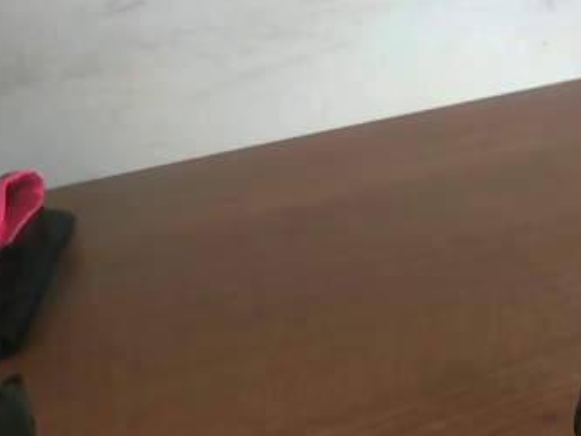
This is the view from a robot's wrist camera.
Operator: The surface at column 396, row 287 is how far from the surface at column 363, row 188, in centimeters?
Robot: roughly 14cm
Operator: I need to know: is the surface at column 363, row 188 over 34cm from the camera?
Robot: yes
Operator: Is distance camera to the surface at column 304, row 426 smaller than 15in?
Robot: yes
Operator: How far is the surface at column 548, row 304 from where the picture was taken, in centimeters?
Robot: roughly 35cm
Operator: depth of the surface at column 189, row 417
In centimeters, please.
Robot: roughly 32cm
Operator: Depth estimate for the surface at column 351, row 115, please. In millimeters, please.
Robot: roughly 633mm
